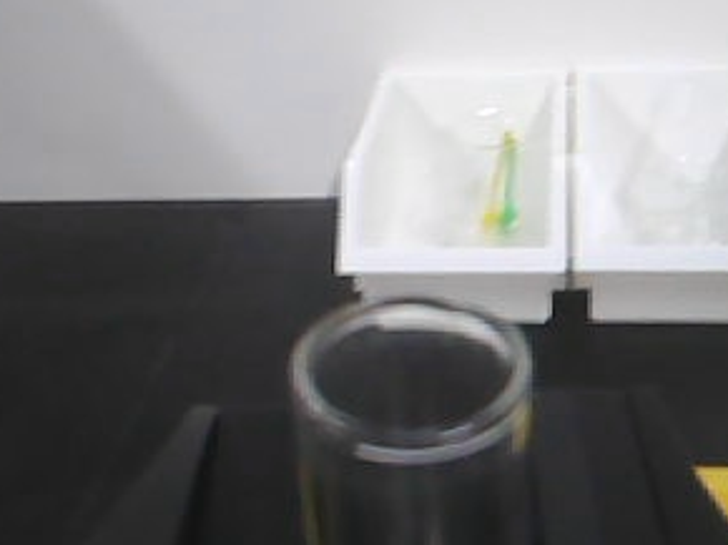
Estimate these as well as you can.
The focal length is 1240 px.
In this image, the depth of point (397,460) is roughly 9 cm.
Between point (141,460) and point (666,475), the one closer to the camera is point (666,475).
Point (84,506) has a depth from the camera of 71 cm.
